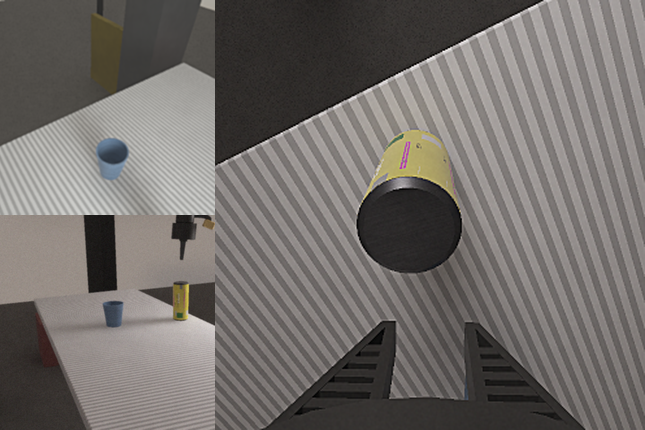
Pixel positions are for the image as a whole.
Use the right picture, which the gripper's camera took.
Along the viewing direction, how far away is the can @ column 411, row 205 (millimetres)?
I'd say 188 mm.
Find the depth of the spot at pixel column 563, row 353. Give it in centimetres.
That's 39.3 cm.
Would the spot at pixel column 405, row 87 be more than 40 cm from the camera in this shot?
no
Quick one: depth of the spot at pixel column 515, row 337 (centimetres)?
Approximately 38.4 cm.
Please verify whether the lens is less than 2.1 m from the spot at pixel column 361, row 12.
yes
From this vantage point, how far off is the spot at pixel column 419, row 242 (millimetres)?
Around 196 mm.
